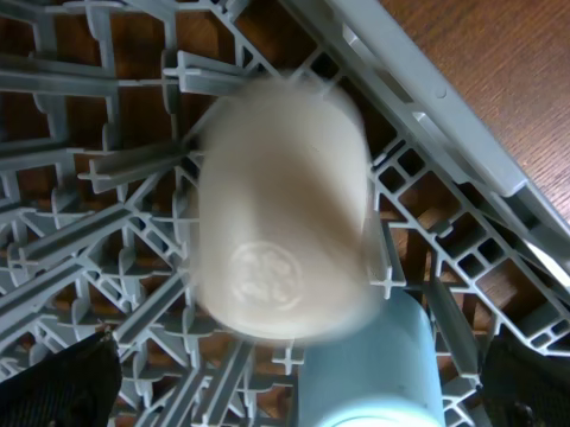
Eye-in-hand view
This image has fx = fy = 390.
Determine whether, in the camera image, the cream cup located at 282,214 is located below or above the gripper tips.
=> above
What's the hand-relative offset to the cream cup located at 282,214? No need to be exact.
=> 7 mm left, 15 mm up, 49 mm forward
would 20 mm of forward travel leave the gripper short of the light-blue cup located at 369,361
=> yes
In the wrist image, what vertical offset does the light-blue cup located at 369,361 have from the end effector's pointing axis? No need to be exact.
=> 48 mm down
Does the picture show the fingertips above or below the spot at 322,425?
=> above
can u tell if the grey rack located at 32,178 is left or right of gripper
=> left
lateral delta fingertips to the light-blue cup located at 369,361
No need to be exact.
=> 28 mm right
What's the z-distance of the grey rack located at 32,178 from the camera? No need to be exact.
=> 241 mm
